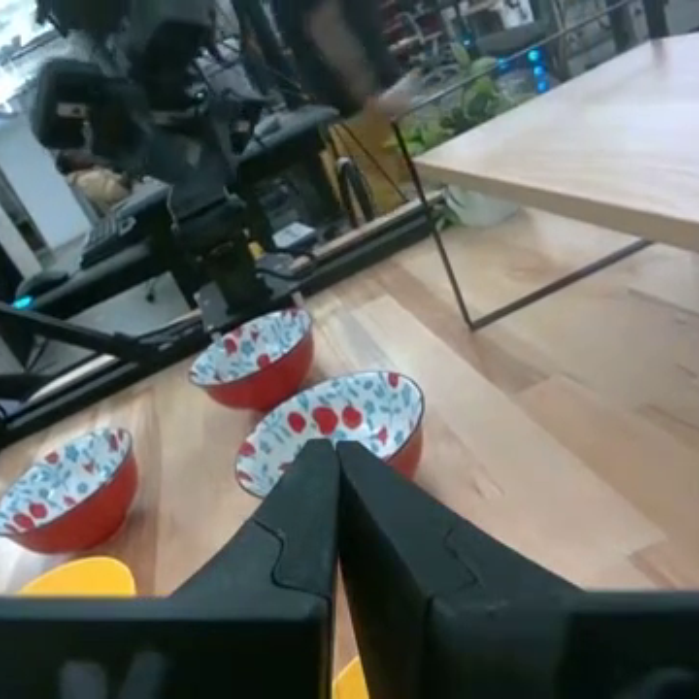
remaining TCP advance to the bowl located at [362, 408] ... 11.0 in.
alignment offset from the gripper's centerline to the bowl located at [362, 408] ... 1.9 in to the right, 4.9 in down.
